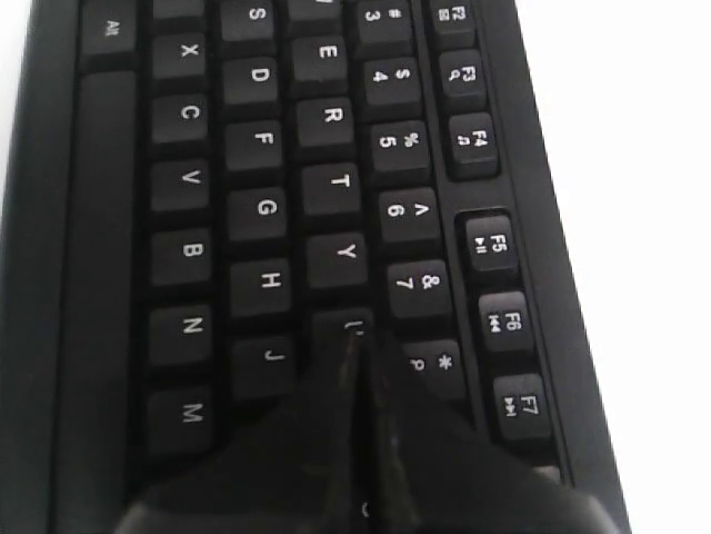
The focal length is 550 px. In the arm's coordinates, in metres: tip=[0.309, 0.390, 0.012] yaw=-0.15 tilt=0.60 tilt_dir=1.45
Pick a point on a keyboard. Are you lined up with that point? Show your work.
Keyboard: at (267, 145)
Spot straight below the gripper: (361, 398)
Offset right in the picture ≈ -0.026 m
Offset up in the picture ≈ 0.063 m
Picture right, in the arm's axes = (cos(yaw), sin(yaw)) = (cos(-0.15), sin(-0.15)) = (0.989, -0.149)
Picture up, in the arm's axes = (-sin(yaw), cos(yaw)) = (0.149, 0.989)
Move = offset right * picture right + offset up * picture up = -0.026 * (0.989, -0.149) + 0.063 * (0.149, 0.989) = (-0.016, 0.066) m
New position = tip + move = (0.309, 0.390) + (-0.016, 0.066) = (0.293, 0.456) m
Length of the move = sqrt((-0.016)^2 + 0.066^2) = 0.068 m
Lined up (within 0.02 m)? 0.068 >= 0.02, so no
